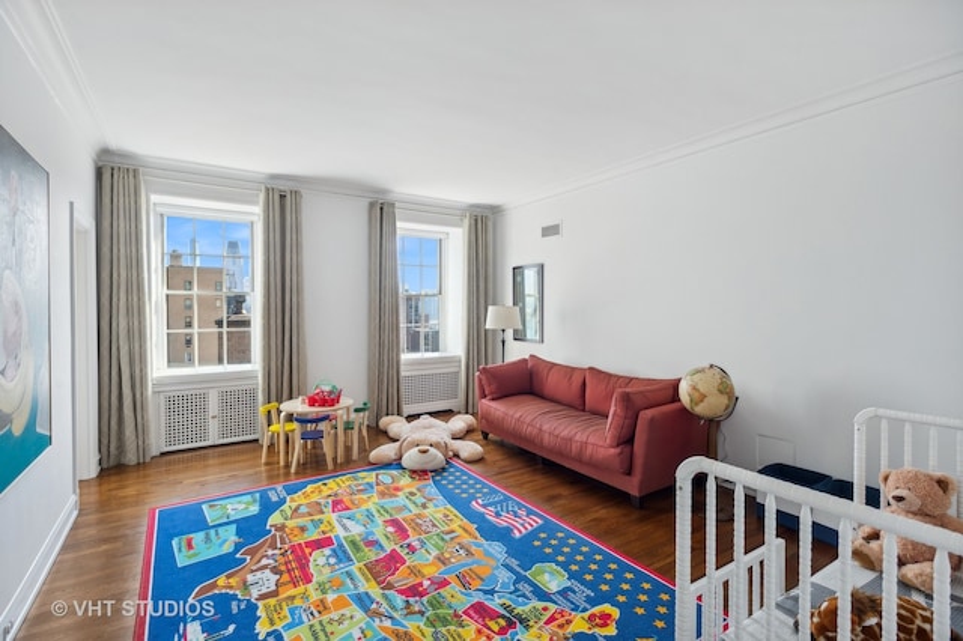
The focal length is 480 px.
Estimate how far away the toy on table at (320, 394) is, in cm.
419.1
